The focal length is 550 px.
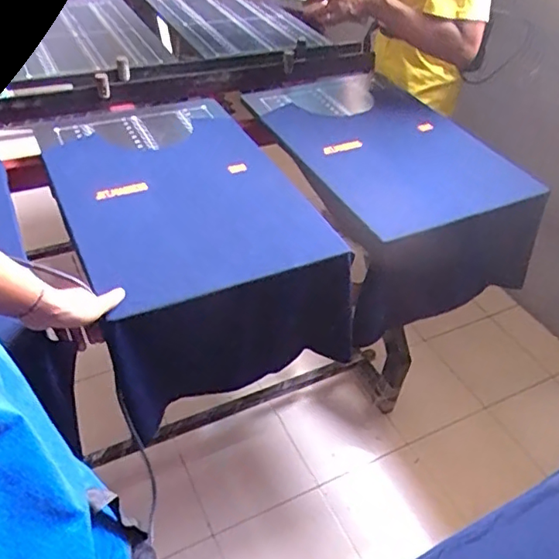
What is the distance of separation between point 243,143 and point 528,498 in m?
0.875

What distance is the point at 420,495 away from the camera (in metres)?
1.631

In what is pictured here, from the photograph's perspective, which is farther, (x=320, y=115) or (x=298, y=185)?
(x=320, y=115)

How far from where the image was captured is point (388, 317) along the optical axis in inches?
61.15

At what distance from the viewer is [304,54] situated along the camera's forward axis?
157.8cm

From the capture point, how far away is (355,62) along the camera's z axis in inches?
66.81

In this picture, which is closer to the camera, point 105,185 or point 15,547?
point 15,547

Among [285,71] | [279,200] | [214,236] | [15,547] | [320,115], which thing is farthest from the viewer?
[285,71]

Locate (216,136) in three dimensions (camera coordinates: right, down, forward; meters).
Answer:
(-0.139, -0.315, 1.212)

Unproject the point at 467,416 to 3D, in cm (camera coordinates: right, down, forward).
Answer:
(63.3, 46.3, 185.1)

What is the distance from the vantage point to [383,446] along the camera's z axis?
66.99 inches

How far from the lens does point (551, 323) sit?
7.081 ft

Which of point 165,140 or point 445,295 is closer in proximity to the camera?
point 165,140

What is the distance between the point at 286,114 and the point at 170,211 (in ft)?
1.840

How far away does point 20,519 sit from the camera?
0.338 metres

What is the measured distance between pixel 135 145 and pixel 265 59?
2.115ft

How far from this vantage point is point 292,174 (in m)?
1.163

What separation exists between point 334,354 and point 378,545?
0.846 meters

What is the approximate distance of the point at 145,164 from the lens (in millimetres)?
1119

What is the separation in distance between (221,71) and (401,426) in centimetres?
127.1

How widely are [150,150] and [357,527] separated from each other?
3.990 ft

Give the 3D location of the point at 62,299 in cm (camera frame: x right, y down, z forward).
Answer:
(-27.2, 2.5, 68.8)

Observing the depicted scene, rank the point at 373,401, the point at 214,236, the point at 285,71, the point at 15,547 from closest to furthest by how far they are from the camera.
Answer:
1. the point at 15,547
2. the point at 214,236
3. the point at 285,71
4. the point at 373,401
